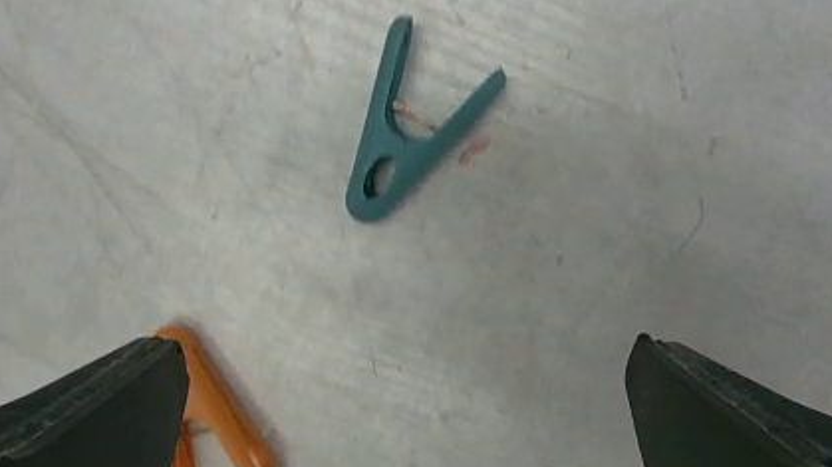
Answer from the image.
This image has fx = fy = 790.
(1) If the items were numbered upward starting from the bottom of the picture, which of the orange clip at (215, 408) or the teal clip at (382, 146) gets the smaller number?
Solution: the orange clip
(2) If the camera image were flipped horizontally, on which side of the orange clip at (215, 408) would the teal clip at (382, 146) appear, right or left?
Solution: left
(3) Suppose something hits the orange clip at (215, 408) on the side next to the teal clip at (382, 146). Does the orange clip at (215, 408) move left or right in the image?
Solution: left
